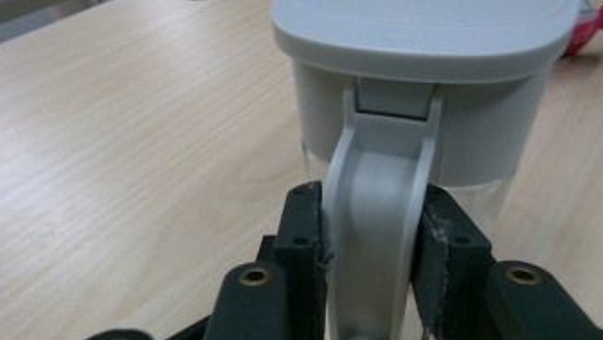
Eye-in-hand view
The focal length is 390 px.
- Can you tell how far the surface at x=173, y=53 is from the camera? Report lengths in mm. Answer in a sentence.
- In camera coordinates, the surface at x=173, y=53 has a depth of 345 mm.
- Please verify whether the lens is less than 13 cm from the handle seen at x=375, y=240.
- Yes
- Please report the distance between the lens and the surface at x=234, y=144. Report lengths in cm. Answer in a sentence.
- The estimated depth of the surface at x=234, y=144 from the camera is 24.4 cm.
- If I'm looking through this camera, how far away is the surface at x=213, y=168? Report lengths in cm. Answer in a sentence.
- Measured from the camera, the surface at x=213, y=168 is 23.2 cm away.
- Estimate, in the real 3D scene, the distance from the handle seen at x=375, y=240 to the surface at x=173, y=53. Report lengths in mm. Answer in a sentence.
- Taking depth into account, the handle seen at x=375, y=240 and the surface at x=173, y=53 are 312 mm apart.
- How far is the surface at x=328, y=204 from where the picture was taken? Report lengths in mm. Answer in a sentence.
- Measured from the camera, the surface at x=328, y=204 is 82 mm away.
